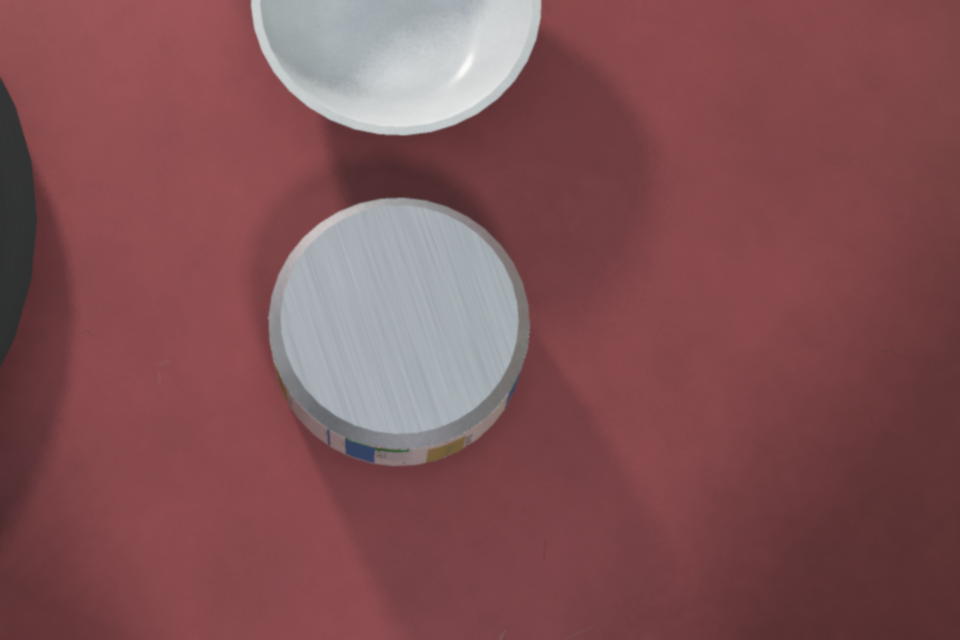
So how far is the can @ <398, 331> from the spot at <853, 267>?
A. 85mm B. 167mm C. 636mm D. 325mm
Answer: B.
How far from the camera would you say the can @ <398, 331> is?
A. 939mm B. 652mm C. 314mm D. 453mm
Answer: B.
camera to the spot at <853, 267> distance pls
A. 330mm B. 704mm
Answer: B.
Compute the depth of the spot at <345, 299> in camera coordinates.
A. 654mm B. 1320mm
Answer: A.
How distant is the spot at <360, 14> from the spot at <431, 361>?
A. 46mm B. 141mm C. 27mm D. 81mm
Answer: B.
What's the distance from my viewpoint to the spot at <627, 466>?
A. 680mm B. 1206mm
Answer: A.
